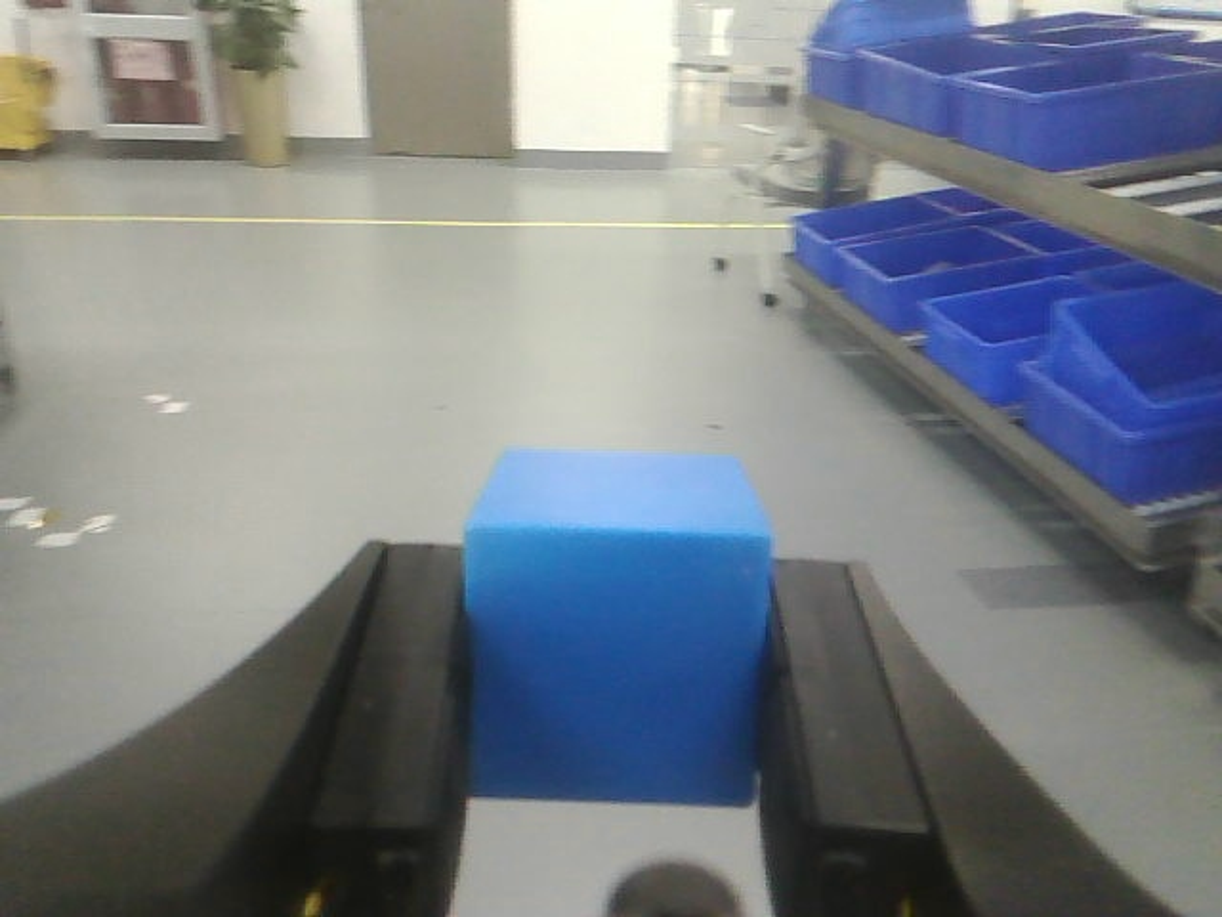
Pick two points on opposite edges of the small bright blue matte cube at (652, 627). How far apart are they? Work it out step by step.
True size ≈ 3.5 cm
Opposite edges: (468, 621), (767, 632)
Size in the image = √((767 - 468)² + (632 - 621)²) = 299 px
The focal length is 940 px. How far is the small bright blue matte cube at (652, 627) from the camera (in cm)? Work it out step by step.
Depth = focal length × true size / size in the image = 940 × 3.5 / 299 = 11.0 cm
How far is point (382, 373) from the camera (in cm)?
264.8
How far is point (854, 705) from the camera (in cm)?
9.3
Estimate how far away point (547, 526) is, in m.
0.11
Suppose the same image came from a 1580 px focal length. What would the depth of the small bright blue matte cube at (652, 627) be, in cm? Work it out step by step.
Depth = focal length × true size / size in the image = 1580 × 3.5 / 299 = 18.5 cm
